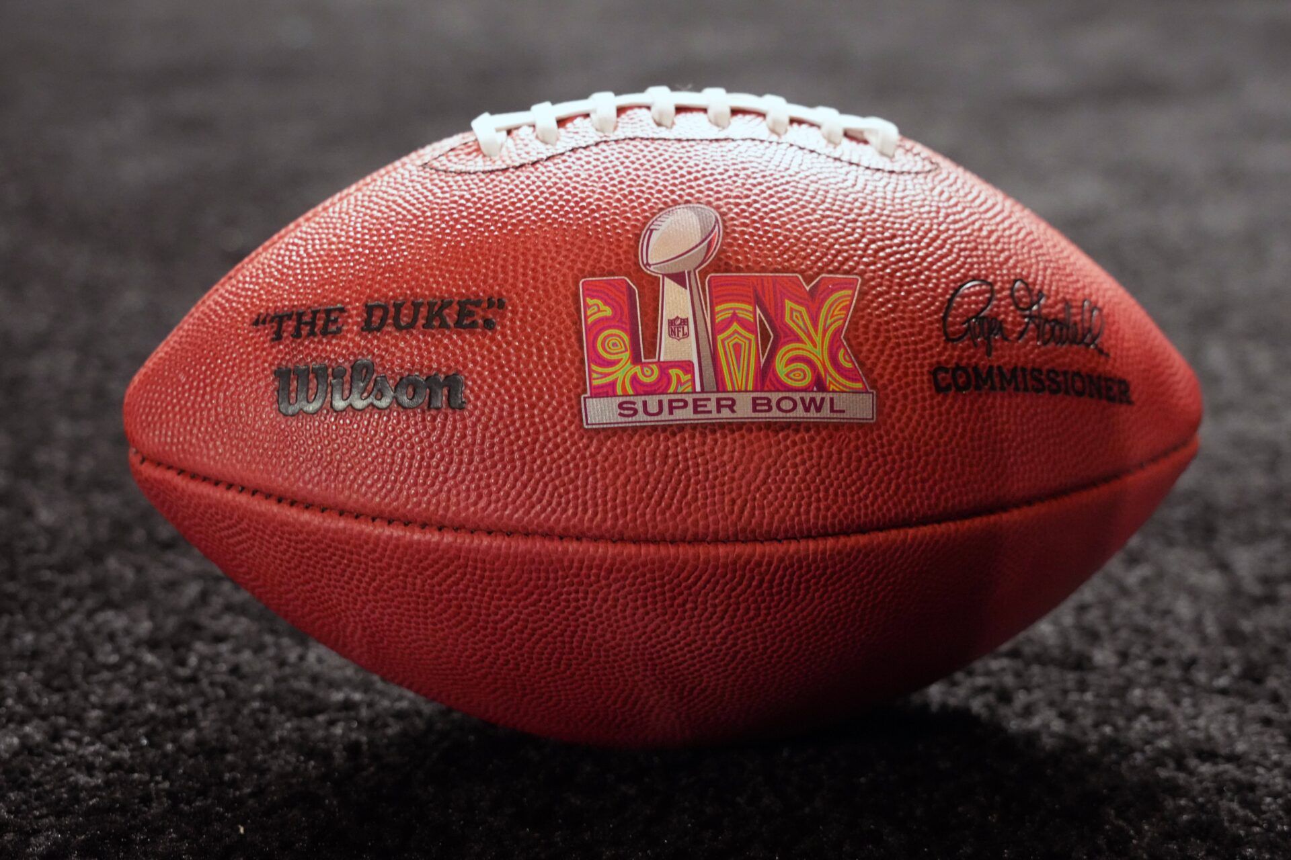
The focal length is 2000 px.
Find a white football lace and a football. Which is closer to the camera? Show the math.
White football lace: at (669, 106), depth ≈ 54.8 cm
Football: at (666, 420), depth ≈ 49.5 cm
Compare the depths: 49.5 < 54.8
Closer to the camera: football
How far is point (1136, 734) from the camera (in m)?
0.581
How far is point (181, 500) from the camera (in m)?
0.530
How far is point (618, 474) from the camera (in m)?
0.496
